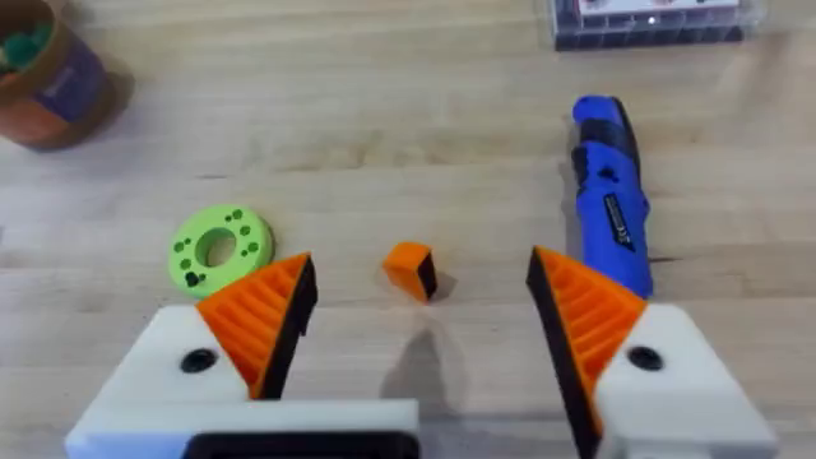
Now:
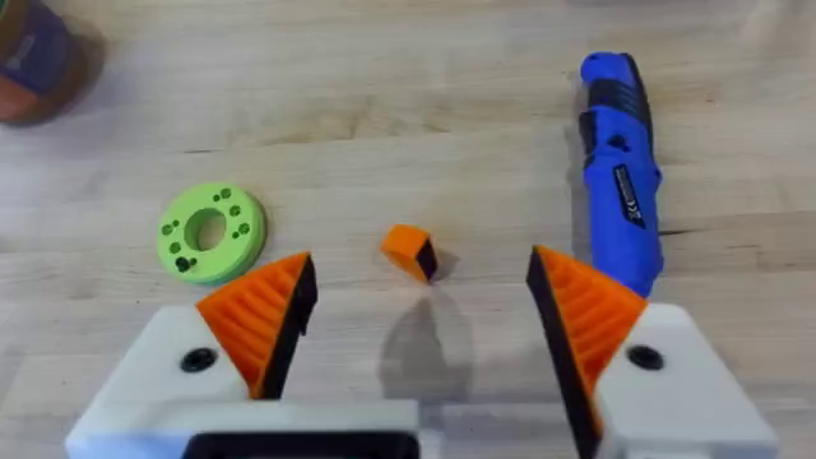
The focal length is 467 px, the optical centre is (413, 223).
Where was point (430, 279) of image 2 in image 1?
[429, 299]
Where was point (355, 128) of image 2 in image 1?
[362, 159]
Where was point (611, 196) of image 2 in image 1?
[602, 222]
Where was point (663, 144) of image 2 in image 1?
[650, 180]
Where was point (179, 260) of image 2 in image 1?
[188, 275]
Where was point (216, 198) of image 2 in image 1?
[227, 218]
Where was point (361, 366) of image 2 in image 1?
[360, 383]
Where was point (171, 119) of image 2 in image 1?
[190, 147]
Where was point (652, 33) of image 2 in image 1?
[637, 82]
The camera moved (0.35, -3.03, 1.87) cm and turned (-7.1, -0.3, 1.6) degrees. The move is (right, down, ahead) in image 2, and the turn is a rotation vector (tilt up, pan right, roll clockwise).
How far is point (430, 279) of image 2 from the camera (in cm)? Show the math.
Match in image 1: (429, 299)
Lens distortion: small
With the camera's turn undone = (429, 299) rotated by (7.1, 0.3, -1.6) degrees = (433, 240)
Parallax in y = 240 - 279 = -39 px
Pixels from centre = 240 - 223 = 17 px
Depth = (focal length * move down - pixels from centre * move ahead) / parallax = (467 * (-3.03) - 17 * 1.87) / (-39) = (-1415.01 - 31.79) / (-39) = -1446.8 / (-39) = 37.1 cm
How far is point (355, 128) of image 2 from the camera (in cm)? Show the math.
Match in image 1: (362, 159)
Lens distortion: small
With the camera's turn undone = (362, 159) rotated by (7.1, 0.3, -1.6) degrees = (361, 100)
Parallax in y = 100 - 128 = -28 px
Pixels from centre = 100 - 223 = -123 px
Depth = (focal length * move down - pixels from centre * move ahead) / parallax = (467 * (-3.03) - (-123) * 1.87) / (-28) = (-1415.01 - (-230.01)) / (-28) = -1185 / (-28) = 42.3 cm
